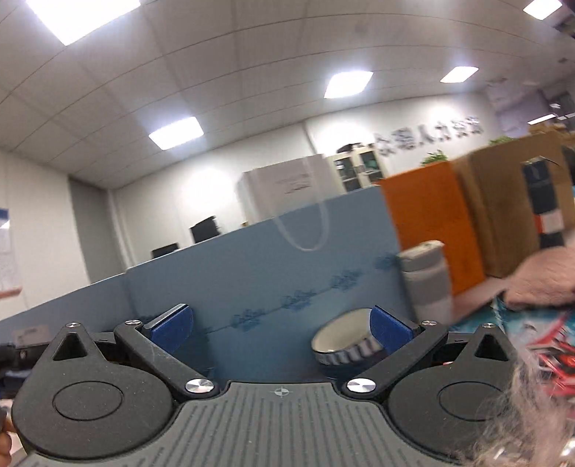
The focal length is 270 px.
pixel (377, 16) depth = 1.90 metres
pixel (159, 63) depth = 1.76 metres
pixel (189, 409) depth = 0.05 metres
